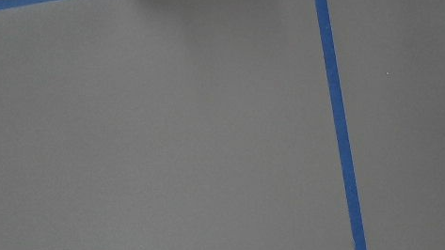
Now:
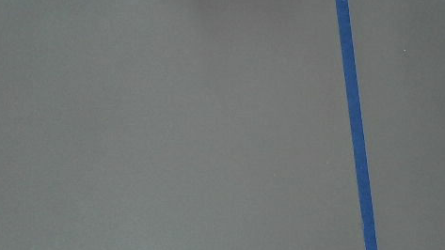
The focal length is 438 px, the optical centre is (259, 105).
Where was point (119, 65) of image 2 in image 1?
[115, 96]
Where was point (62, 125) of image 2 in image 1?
[61, 156]
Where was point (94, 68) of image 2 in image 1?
[90, 100]
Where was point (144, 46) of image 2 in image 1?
[138, 77]
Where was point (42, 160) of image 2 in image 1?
[42, 190]
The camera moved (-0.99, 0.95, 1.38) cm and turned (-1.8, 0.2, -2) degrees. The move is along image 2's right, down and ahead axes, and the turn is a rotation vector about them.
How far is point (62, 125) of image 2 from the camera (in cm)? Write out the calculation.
In image 1: (61, 156)
Lens distortion: small
Without the rotation = (61, 156) rotated by (1.8, -0.2, 2) degrees = (58, 135)
Shift in y = 135 - 125 = 10 px
Pixels from centre = 135 - 105 = 30 px
Depth = (focal length * move down - pixels from centre * move ahead) / shift = (438 * 0.95 - 30 * 1.38) / 10 = (416.1 - 41.4) / 10 = 374.7 / 10 = 37.5 cm
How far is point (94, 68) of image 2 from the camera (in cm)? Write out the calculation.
In image 1: (90, 100)
Lens distortion: small
Without the rotation = (90, 100) rotated by (1.8, -0.2, 2) degrees = (89, 80)
Shift in y = 80 - 68 = 12 px
Pixels from centre = 80 - 105 = -25 px
Depth = (focal length * move down - pixels from centre * move ahead) / shift = (438 * 0.95 - (-25) * 1.38) / 12 = (416.1 - (-34.5)) / 12 = 450.6 / 12 = 37.6 cm
